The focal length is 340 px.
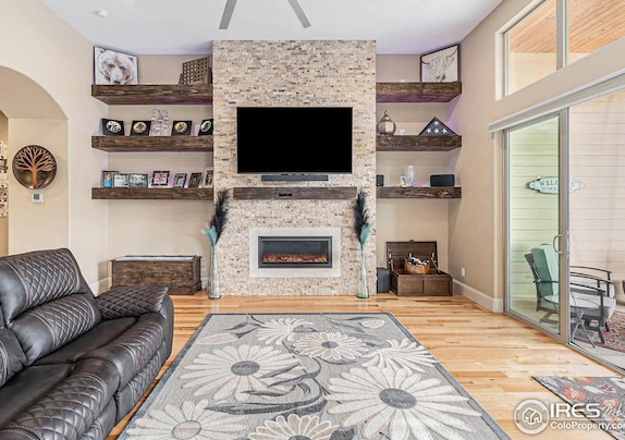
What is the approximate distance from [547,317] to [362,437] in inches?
104

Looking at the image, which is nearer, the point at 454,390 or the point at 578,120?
the point at 454,390

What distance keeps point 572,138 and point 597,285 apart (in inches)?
49.8

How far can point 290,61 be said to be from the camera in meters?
4.76

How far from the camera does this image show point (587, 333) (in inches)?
120

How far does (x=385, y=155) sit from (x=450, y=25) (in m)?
1.82

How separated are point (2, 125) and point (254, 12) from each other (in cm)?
475

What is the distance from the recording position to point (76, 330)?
2173mm

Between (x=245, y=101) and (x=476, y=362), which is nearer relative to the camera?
(x=476, y=362)

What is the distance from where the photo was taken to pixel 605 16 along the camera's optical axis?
9.21 ft

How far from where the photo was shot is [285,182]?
479cm

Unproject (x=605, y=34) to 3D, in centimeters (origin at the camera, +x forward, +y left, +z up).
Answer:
(278, -228, 144)

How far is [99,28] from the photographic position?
427 cm

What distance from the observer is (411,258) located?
16.8ft

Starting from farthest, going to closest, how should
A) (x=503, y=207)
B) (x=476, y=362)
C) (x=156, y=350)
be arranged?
(x=503, y=207) → (x=476, y=362) → (x=156, y=350)

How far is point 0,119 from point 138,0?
3.73m

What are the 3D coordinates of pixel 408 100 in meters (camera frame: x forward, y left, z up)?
(5.21, -1.43, 1.78)

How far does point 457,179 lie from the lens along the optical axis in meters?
5.09

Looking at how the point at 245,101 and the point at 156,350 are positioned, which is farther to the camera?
the point at 245,101

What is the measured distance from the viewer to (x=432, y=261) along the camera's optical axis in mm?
5243

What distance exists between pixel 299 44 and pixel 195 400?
446 cm

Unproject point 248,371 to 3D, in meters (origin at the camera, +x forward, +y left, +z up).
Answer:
(2.55, 0.48, -1.14)

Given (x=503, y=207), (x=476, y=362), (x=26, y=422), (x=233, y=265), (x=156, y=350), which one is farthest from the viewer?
(x=233, y=265)
